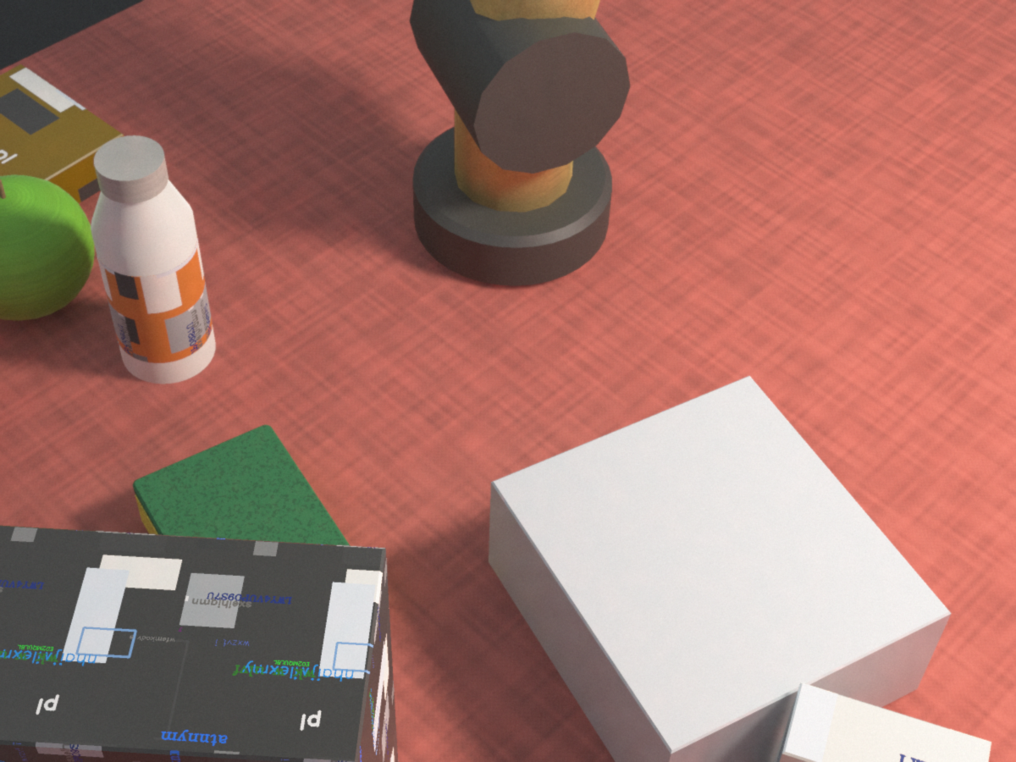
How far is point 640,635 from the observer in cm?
58.2

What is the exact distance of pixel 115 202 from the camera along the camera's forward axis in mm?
664

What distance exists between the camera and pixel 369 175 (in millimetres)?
842

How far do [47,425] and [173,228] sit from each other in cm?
12.0

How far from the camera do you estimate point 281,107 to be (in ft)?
2.882

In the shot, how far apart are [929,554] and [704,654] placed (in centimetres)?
15.8

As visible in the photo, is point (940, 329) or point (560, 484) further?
point (940, 329)

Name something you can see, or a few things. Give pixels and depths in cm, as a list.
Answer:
- bottle (151, 264): 67.8 cm

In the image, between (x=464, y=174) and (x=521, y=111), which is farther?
(x=464, y=174)

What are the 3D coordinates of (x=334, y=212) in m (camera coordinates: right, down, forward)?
(-0.094, -0.091, 0.822)

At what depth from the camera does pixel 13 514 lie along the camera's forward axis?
2.245 ft

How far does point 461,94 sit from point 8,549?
36.7cm

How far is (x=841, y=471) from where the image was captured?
71.3 centimetres

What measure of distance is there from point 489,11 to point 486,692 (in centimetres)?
30.6

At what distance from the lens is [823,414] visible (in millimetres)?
736

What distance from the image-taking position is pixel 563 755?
2.011ft

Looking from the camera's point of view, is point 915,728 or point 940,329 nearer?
point 915,728

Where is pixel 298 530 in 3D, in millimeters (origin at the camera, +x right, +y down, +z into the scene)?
(-89, 64, 649)
